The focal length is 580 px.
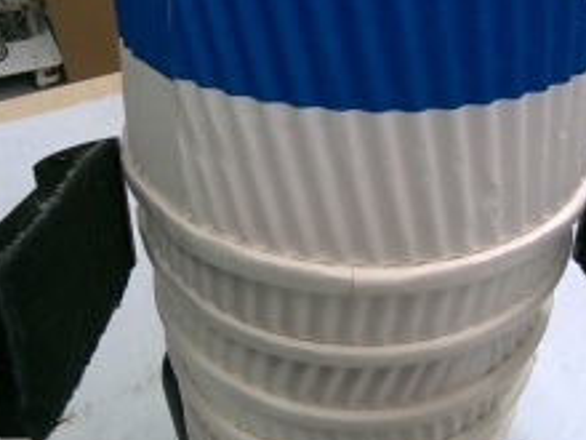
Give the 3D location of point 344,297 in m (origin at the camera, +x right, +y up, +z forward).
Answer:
(0.006, -0.009, 0.065)

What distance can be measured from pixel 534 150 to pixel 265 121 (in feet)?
0.095

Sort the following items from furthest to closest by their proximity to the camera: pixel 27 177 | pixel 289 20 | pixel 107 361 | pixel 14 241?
pixel 27 177
pixel 107 361
pixel 14 241
pixel 289 20

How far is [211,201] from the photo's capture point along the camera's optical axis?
6.3 cm

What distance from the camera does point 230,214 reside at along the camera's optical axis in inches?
2.48

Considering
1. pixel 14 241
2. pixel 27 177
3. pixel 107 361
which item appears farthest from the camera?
pixel 27 177

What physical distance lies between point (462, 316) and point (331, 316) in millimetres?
16

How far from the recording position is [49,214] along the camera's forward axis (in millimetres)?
79

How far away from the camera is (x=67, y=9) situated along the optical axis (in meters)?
1.729

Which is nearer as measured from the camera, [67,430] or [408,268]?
[408,268]

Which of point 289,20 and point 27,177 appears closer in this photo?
point 289,20

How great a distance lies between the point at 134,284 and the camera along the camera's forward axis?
0.356m

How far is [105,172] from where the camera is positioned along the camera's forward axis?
9.5 centimetres

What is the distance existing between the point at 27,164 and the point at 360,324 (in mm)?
448

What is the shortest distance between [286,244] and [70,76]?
1973 millimetres

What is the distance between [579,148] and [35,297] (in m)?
0.070

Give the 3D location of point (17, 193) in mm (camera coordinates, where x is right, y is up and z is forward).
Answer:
(-202, 20, 428)

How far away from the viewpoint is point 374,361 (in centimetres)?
7.0

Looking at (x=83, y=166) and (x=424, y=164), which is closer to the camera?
(x=424, y=164)

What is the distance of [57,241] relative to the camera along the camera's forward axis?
81mm

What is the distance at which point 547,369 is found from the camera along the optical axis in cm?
30.1

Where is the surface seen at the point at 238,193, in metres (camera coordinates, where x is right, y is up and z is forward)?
(-0.006, 0.003, 0.061)
